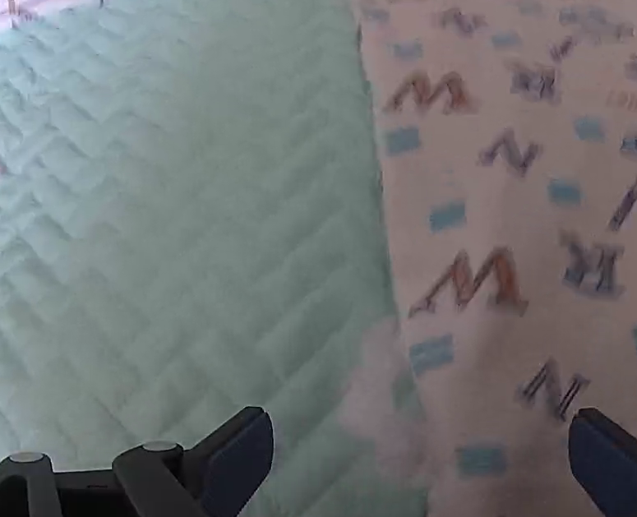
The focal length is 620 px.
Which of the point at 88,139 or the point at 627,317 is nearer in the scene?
the point at 627,317

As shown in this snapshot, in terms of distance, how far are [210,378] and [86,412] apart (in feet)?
0.145

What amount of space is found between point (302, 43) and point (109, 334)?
0.153 metres

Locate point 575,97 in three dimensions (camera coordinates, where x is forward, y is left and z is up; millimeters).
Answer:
(220, -100, 65)

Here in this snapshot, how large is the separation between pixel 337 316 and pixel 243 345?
0.101 ft

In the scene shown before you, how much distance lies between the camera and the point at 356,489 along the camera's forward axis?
0.526 feet

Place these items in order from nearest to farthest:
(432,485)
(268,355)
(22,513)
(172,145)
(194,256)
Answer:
(22,513), (432,485), (268,355), (194,256), (172,145)

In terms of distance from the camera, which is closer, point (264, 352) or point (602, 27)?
point (264, 352)

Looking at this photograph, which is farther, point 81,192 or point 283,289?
point 81,192

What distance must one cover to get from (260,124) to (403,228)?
8.0cm

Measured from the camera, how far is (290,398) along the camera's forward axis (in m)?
0.177

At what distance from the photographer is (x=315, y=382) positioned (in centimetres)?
17.9

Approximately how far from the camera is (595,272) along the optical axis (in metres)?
0.180

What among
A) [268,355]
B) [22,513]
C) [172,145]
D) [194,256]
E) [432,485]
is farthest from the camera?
[172,145]

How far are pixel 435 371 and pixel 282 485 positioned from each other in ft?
0.180

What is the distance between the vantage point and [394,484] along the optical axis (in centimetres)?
15.9

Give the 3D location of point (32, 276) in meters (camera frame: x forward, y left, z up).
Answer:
(0.221, 0.113, -0.007)

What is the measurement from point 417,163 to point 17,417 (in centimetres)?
16.7

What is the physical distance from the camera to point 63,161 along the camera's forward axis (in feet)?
0.836

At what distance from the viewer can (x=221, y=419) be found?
0.580 feet

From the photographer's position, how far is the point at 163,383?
187mm

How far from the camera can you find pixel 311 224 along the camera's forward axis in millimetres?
212

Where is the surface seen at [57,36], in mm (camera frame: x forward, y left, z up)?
(316, 155, 126)
